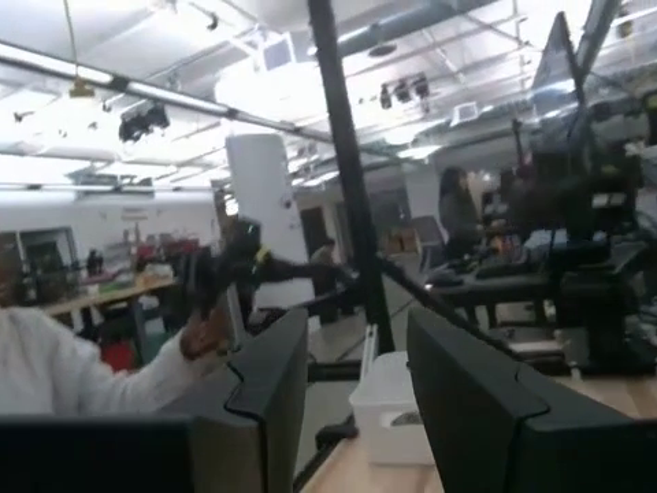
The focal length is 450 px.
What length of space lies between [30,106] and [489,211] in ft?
15.659

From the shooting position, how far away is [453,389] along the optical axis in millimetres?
80

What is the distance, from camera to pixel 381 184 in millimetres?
4967

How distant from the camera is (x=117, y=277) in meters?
3.503

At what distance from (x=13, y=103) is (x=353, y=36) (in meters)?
3.136

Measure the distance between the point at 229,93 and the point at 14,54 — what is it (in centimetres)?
205.0

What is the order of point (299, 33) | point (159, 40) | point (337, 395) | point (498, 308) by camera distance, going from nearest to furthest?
point (337, 395) → point (498, 308) → point (159, 40) → point (299, 33)

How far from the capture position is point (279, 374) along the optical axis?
71 mm

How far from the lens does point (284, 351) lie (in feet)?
0.264

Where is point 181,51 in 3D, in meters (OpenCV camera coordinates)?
(-1.205, -1.596, 3.610)

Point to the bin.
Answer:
(390,401)

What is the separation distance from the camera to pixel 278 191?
15.208 ft

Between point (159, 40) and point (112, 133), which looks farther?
point (112, 133)

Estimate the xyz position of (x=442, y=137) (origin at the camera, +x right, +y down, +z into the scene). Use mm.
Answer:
(1261, -1202, 4969)

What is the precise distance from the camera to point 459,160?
495.1 cm

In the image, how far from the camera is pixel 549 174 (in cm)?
59.3

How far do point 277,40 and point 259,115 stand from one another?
993 mm

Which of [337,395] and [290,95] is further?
[290,95]
